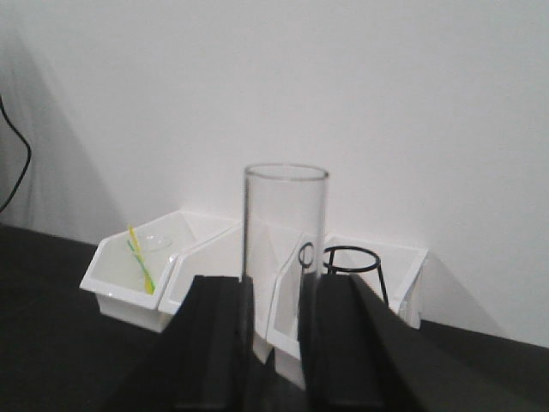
What's the depth of point (111, 117) in this frame?
88.3 cm
For this photo, is point (105, 259) or point (262, 244) closer to the camera?
Point (262, 244)
What is the depth value of point (494, 391)?
7.0 cm
Is it the case that point (208, 108) lies farther from the camera than point (419, 311)? Yes or no?
Yes
i need the depth for point (290, 140)
69.6 cm
